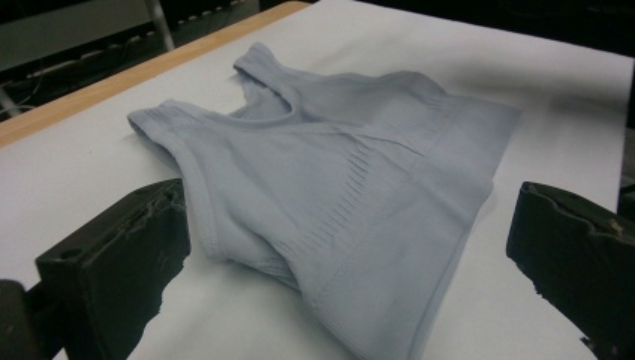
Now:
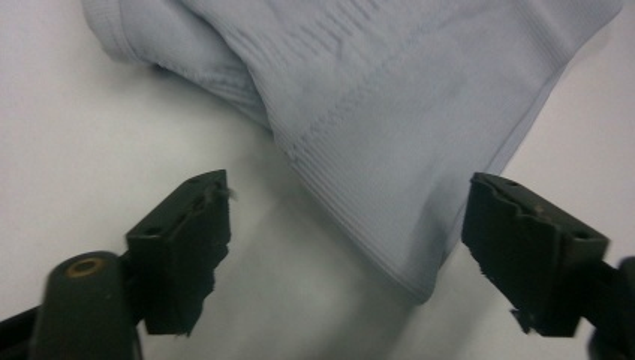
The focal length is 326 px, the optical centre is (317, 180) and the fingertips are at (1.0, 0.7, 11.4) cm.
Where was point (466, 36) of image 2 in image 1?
[404, 220]
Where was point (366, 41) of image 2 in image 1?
[346, 234]
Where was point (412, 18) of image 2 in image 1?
[370, 216]
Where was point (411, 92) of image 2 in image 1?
[376, 259]
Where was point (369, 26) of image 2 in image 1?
[347, 225]
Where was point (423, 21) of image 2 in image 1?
[376, 217]
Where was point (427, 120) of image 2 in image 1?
[388, 273]
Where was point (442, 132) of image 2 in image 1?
[399, 279]
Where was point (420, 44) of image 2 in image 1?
[377, 230]
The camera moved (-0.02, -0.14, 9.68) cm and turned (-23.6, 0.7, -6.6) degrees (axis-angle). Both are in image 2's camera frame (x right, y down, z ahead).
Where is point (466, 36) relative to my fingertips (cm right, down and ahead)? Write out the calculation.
Same point in image 1: (404, 220)
Lens distortion: small
With the camera's turn undone = (404, 220) rotated by (23.6, -0.7, 6.6) degrees = (405, 93)
Disparity in x = 405 - 466 = -61 px
Pixels from centre = 405 - 317 = 88 px
Depth = (focal length * move right - pixels from centre * move ahead) / disparity = (326 * (-0.02) - 88 * 9.68) / (-61) = (-6.52 - 851.84) / (-61) = -858.36 / (-61) = 14.1 cm
Right of the camera = (x - centre x) * depth / focal length = (466 - 317) * 14.1 / 326 = 6.4 cm
Down from the camera = (y - centre y) * depth / focal length = (36 - 180) * 14.1 / 326 = -6.2 cm
Offset = (right, down, depth) - fingertips = (6.4, -6.2, 14.1) - (1.0, 0.7, 11.4) = (5.4, -6.9, 2.7) cm
Is that point where the fingertips would close? no
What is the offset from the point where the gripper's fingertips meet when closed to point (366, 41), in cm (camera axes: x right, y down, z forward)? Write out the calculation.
Same point in image 1: (346, 234)
Lens distortion: small
With the camera's turn undone = (346, 234) rotated by (23.6, -0.7, 6.6) degrees = (344, 101)
Disparity in y = 101 - 41 = 60 px
Pixels from centre = 101 - 180 = -79 px
Depth = (focal length * move down - pixels from centre * move ahead) / disparity = (326 * (-0.14) - (-79) * 9.68) / 60 = (-45.64 - (-764.72)) / 60 = 719.08 / 60 = 12.0 cm
Right of the camera = (x - centre x) * depth / focal length = (366 - 317) * 12.0 / 326 = 1.8 cm
Down from the camera = (y - centre y) * depth / focal length = (41 - 180) * 12.0 / 326 = -5.1 cm
Offset = (right, down, depth) - fingertips = (1.8, -5.1, 12.0) - (1.0, 0.7, 11.4) = (0.8, -5.8, 0.6) cm
Is that point where the fingertips would close? no
